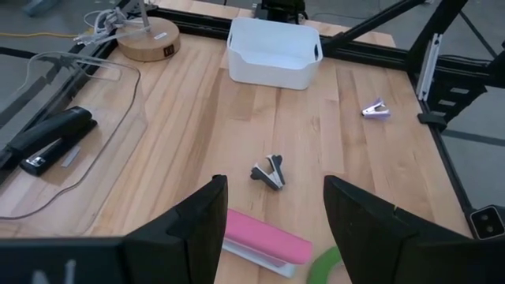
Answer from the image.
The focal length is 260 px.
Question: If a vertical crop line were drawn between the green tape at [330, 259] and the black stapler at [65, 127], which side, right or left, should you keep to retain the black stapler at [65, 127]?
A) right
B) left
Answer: B

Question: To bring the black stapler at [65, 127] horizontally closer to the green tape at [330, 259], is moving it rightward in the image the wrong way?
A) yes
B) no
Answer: B

